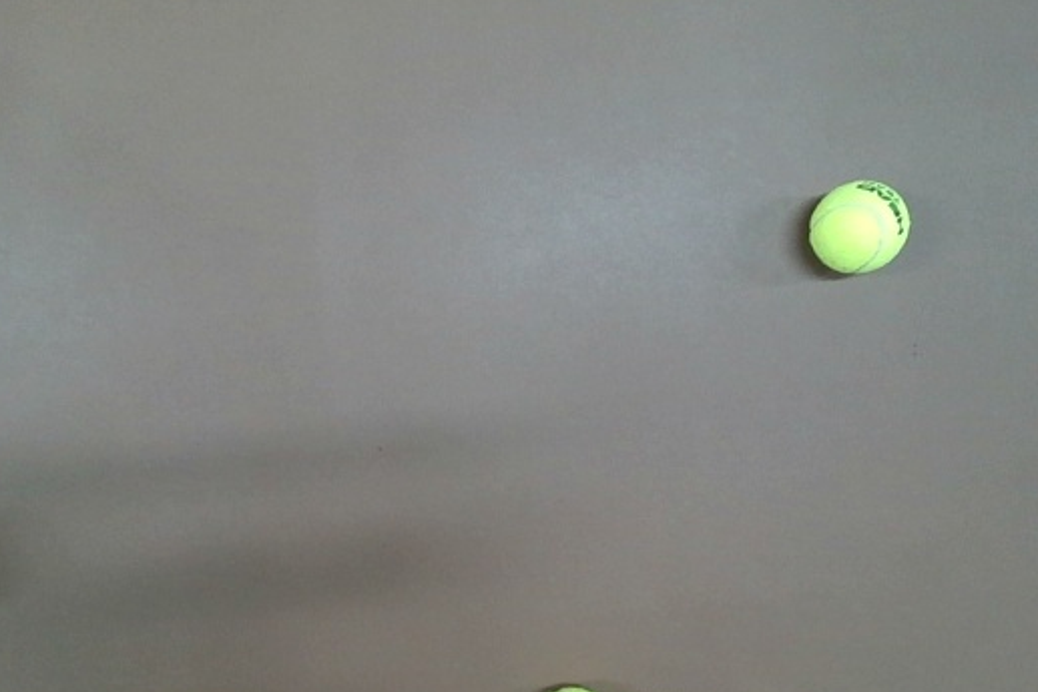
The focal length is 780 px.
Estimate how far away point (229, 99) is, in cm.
60.8
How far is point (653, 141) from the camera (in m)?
0.603
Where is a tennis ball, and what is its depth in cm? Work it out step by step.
Location: (858, 227)
Edge pixels: (860, 181), (860, 271)
Size in the image = 271 - 181 = 90 px
Real size: about 6.4 cm
Distance = focal length * real size / size in the image = 780 * 6.4 / 90 = 55.5 cm
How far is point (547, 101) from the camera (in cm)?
60.1
